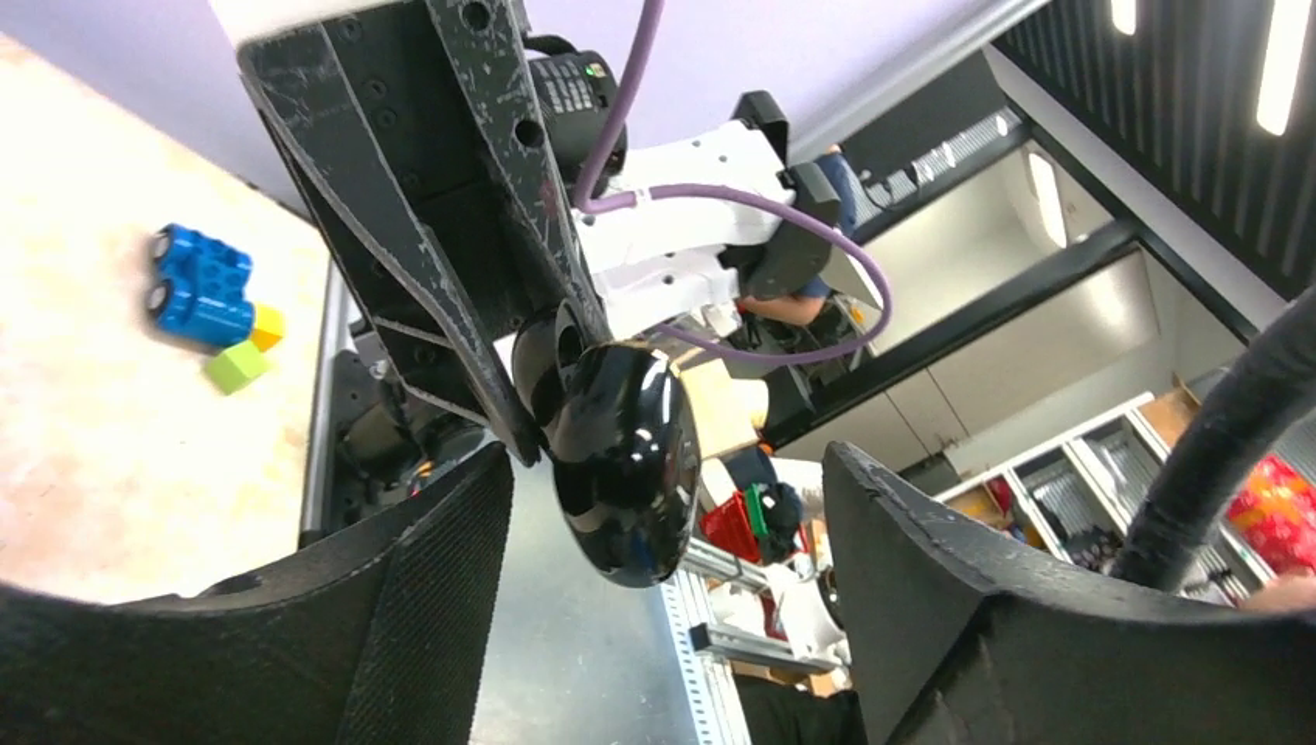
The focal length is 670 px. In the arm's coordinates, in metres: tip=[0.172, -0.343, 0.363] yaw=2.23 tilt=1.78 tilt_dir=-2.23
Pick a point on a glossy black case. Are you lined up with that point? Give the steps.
Glossy black case: at (621, 466)
Going straight down, the gripper lands: below the image
Offset right in the image ≈ -0.020 m
Offset up in the image ≈ -0.025 m, after correcting for the viewing angle (in raw pixels, the point is above the landing spot)
Image right, in the arm's axes = (cos(yaw), sin(yaw)) = (cos(2.23), sin(2.23)) = (-0.612, 0.790)
Image up, in the arm's axes = (-sin(yaw), cos(yaw)) = (-0.790, -0.612)
Move = offset right × image right + offset up × image up = -0.020 × (-0.612, 0.790) + (-0.025) × (-0.790, -0.612) = (0.032, -0.001) m
Goal = tip + move = (0.172, -0.343) + (0.032, -0.001) = (0.204, -0.344) m
Length of the move = √(0.032² + (-0.001)²) = 0.032 m
Lined up (within 0.02 m)? 0.032 ≥ 0.02, so no
